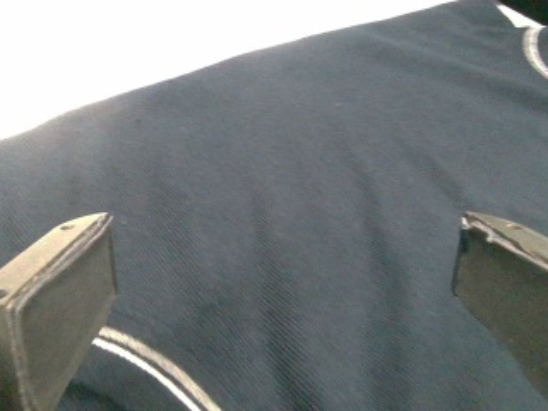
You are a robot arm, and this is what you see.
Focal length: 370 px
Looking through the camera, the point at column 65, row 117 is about eight inches away.
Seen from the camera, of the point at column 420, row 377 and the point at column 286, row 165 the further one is the point at column 286, row 165.
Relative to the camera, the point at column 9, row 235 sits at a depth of six inches.
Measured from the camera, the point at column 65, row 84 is nine inches away.
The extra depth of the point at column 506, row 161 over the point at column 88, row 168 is three inches.
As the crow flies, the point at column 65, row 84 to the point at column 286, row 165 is six inches.
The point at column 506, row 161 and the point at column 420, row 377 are seven inches apart.
